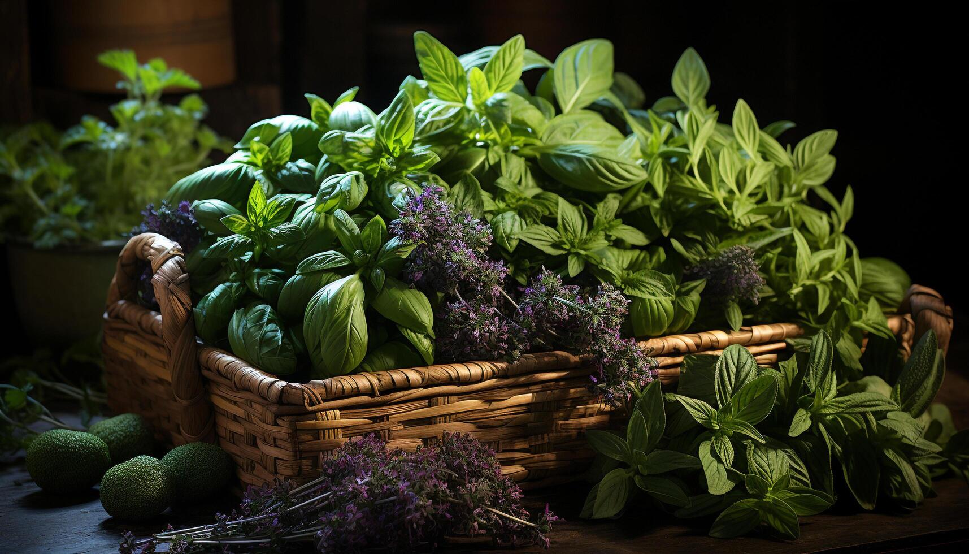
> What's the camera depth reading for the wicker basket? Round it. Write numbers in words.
Seventy-one centimetres
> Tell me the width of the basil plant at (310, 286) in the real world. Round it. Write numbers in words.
Fourteen centimetres
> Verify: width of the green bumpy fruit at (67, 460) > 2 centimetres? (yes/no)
Yes
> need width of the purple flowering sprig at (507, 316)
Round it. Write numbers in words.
Six centimetres
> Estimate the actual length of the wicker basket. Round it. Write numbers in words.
Forty-seven centimetres
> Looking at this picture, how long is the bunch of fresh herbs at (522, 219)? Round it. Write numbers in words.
Forty centimetres
